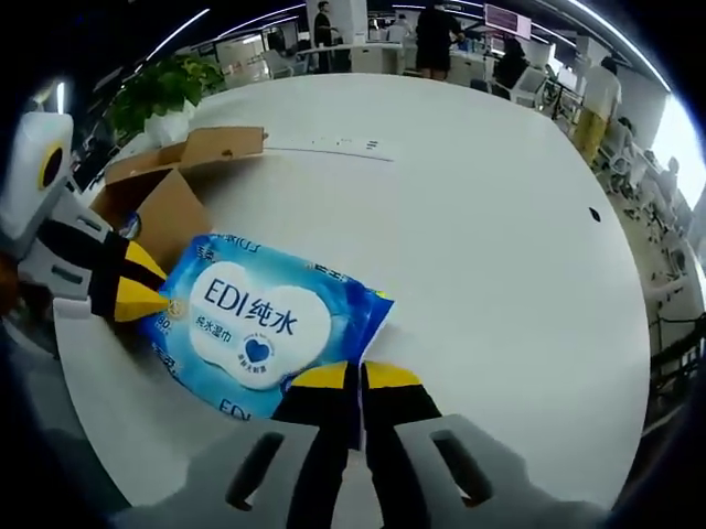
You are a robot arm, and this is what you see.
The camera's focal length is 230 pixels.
### What is the depth value of pixel (337, 282)?
0.144 meters

### the depth at pixel (520, 220)?
0.210 meters

### Say the depth of pixel (203, 418).
0.122 meters

### Which has the larger depth value, pixel (525, 396) or pixel (206, 201)?
Pixel (206, 201)

### What's the depth to pixel (344, 163)?
0.279 meters

